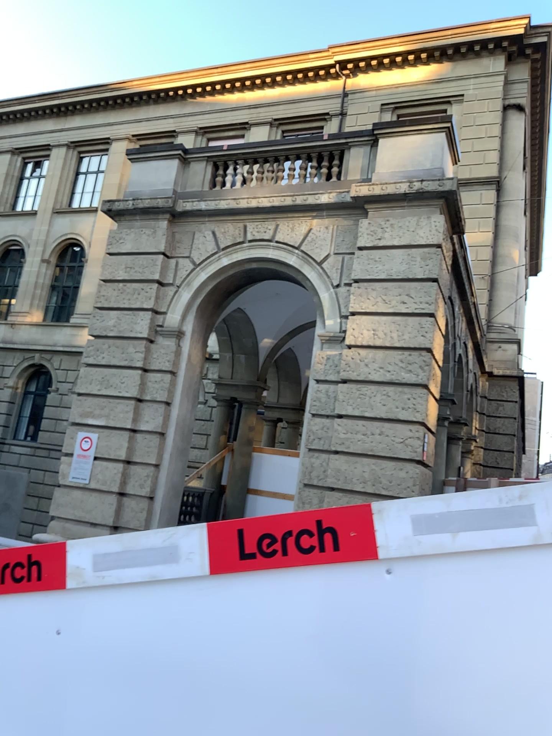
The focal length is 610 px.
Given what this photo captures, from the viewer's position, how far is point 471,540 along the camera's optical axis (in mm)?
1575

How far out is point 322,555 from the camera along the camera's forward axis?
170cm

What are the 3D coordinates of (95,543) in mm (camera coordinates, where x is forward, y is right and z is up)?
(1938, -569, -580)

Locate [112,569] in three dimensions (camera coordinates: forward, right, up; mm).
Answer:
(1894, -503, -646)

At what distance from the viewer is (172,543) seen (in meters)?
1.84

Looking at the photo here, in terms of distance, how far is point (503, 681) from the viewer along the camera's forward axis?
1.48 metres

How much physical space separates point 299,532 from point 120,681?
28.0 inches

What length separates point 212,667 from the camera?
5.68 feet

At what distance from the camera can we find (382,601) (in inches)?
63.9

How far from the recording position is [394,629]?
1.60m

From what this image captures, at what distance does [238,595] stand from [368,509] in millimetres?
456

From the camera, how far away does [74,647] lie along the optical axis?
6.23 feet

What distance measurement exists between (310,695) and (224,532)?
49 centimetres

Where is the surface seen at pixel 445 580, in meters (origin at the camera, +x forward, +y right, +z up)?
(1.58, 0.44, -0.57)

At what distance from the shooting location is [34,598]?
6.51 feet
